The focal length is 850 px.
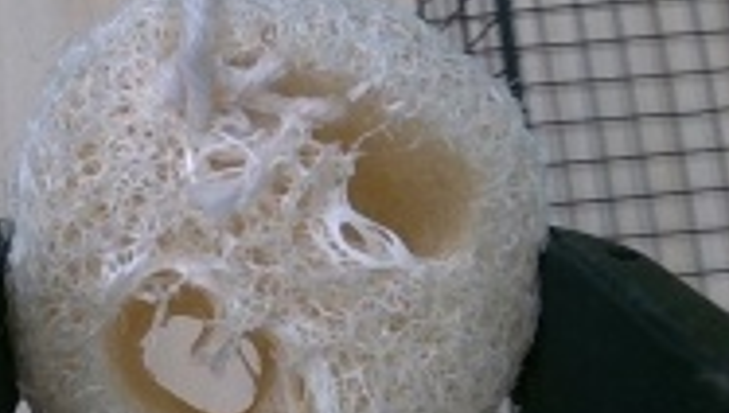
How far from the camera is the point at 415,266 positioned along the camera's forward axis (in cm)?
8.8

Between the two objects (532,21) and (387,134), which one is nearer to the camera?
(387,134)

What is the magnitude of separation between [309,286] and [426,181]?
17 millimetres

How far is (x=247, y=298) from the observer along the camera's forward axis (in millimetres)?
83

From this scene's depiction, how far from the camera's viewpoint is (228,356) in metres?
0.085

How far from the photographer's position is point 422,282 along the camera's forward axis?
88mm

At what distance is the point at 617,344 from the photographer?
3.30 inches

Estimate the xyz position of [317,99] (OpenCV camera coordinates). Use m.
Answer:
(-0.005, -0.011, 0.087)

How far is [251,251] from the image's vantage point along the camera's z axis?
8.3 cm

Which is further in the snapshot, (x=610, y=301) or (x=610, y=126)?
(x=610, y=126)

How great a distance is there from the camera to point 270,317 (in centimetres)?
8.4

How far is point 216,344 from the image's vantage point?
0.273 feet

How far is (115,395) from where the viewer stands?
8.3cm

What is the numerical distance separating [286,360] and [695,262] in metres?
0.238

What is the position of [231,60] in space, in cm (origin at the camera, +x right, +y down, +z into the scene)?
(-1.3, -1.5, 8.5)

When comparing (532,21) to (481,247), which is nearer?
(481,247)

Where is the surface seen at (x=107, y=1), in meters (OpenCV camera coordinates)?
(-0.085, -0.068, 0.271)

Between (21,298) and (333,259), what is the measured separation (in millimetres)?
32
